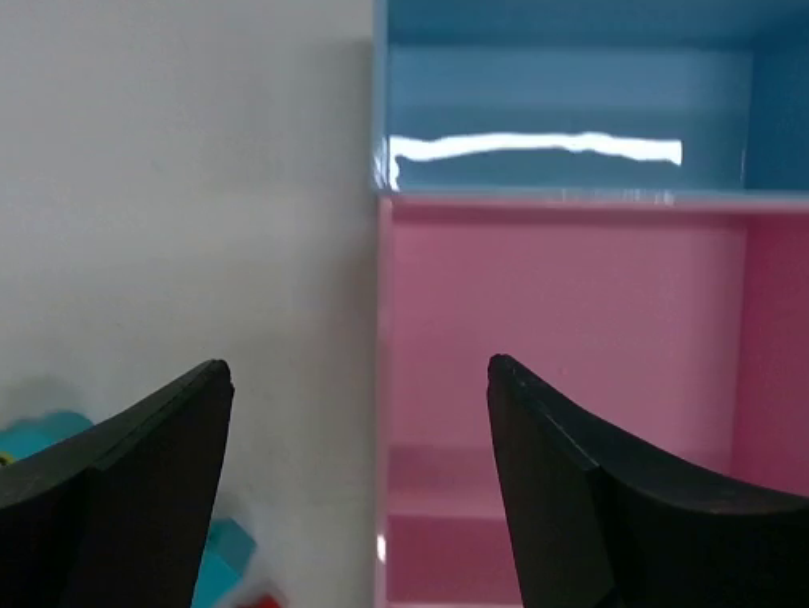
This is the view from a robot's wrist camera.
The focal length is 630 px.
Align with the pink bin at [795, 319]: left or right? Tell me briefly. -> Right, that's it.
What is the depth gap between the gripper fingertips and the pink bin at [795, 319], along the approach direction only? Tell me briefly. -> Looks like 7.0 cm.
